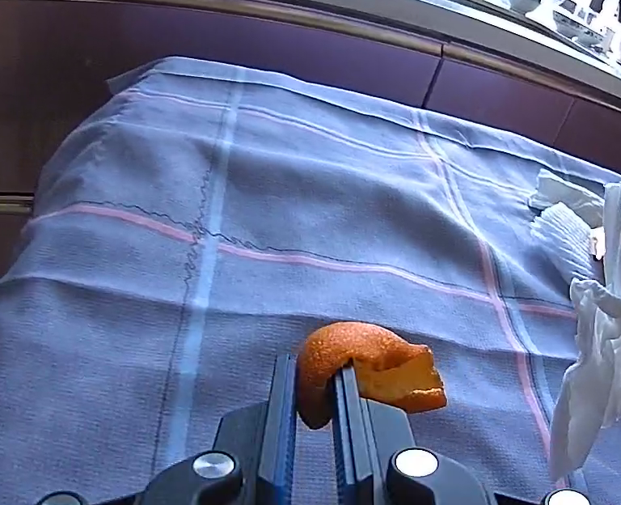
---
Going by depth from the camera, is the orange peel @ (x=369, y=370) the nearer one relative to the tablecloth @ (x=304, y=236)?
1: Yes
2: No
1
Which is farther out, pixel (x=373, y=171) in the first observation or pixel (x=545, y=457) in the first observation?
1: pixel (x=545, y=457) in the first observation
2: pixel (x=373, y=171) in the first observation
2
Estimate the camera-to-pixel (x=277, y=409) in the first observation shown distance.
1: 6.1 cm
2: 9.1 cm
2
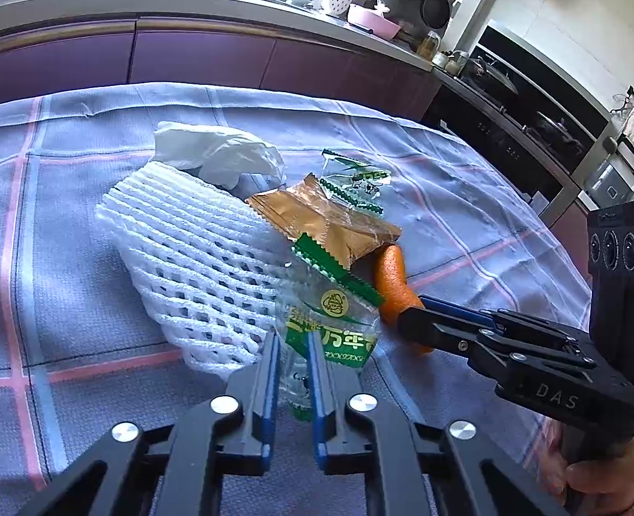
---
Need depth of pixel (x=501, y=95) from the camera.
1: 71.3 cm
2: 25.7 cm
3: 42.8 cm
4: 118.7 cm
4
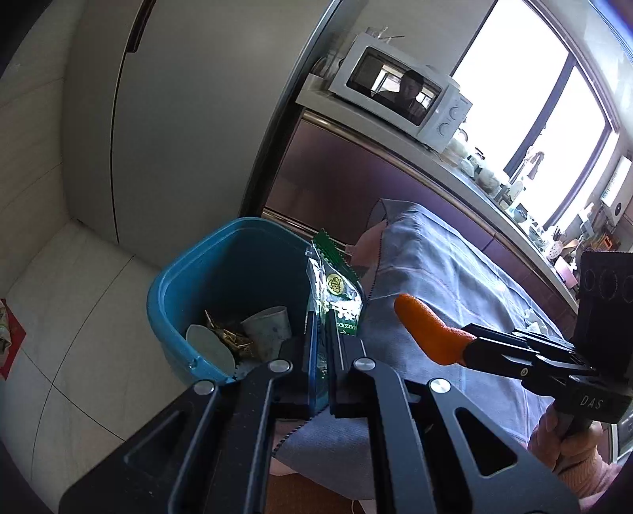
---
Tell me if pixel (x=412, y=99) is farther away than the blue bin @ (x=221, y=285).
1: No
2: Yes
2
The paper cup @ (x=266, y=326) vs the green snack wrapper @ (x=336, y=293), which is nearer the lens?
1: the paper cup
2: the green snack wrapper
2
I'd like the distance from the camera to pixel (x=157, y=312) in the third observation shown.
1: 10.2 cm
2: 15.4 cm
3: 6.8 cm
2
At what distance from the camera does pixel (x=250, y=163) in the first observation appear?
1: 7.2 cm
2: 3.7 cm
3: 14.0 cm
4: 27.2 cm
4
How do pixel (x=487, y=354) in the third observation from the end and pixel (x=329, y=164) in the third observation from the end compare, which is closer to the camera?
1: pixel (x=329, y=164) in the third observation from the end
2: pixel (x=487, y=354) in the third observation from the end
2
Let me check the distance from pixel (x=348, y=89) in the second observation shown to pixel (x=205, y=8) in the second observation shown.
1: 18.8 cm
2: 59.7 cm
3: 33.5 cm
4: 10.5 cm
2
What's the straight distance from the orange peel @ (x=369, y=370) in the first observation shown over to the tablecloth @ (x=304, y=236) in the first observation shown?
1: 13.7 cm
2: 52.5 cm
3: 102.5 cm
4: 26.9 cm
1
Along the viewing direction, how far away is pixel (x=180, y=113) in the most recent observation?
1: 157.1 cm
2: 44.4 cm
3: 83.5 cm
2
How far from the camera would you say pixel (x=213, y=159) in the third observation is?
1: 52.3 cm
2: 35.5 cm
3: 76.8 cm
1
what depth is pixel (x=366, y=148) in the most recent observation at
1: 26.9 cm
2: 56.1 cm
2
